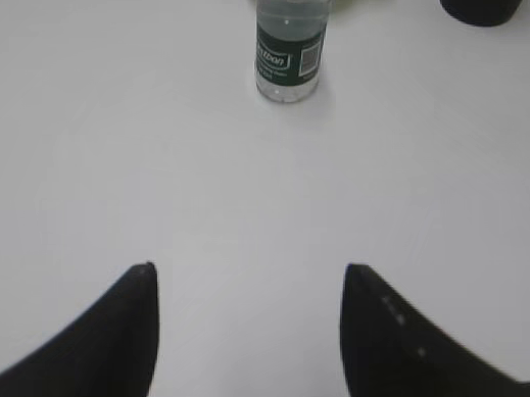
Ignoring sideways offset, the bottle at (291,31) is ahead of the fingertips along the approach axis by 301 millimeters.
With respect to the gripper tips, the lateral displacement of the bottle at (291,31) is 37 millimeters to the right.
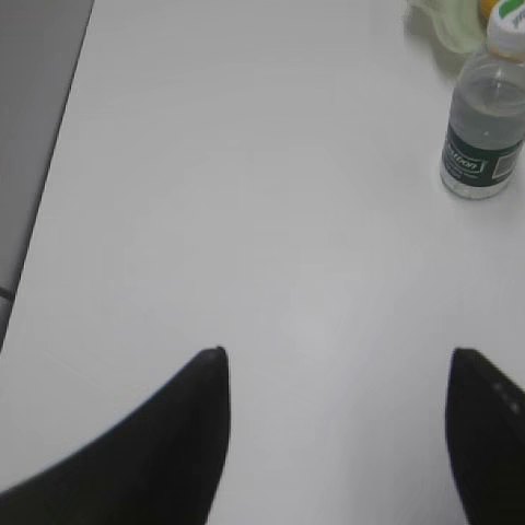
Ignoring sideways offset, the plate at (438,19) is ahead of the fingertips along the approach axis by 428 millimeters.
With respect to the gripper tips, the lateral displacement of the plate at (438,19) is 97 millimeters to the right.
